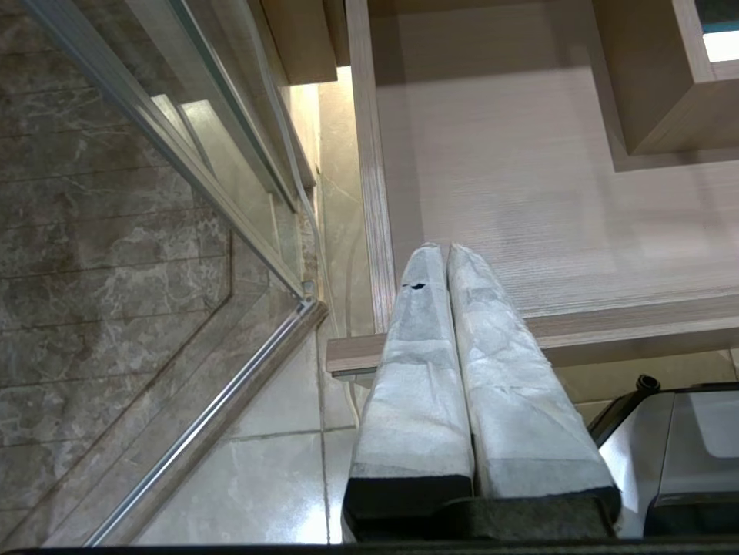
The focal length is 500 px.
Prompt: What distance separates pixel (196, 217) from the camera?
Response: Roughly 72.0 cm

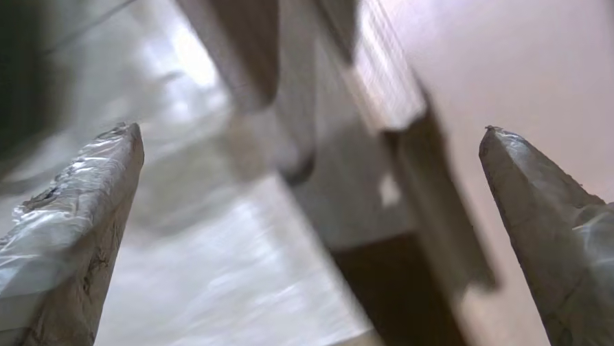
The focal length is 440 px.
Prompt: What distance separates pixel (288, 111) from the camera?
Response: Roughly 28.9 cm

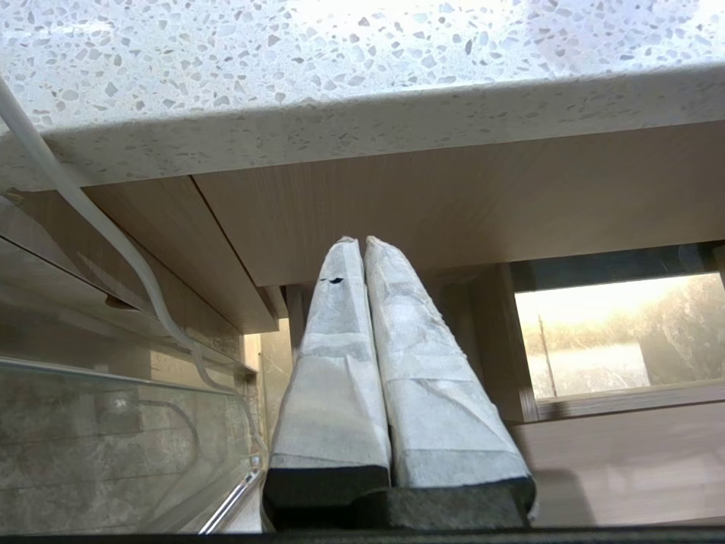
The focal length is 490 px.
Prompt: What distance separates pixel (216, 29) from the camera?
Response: Roughly 16.8 cm

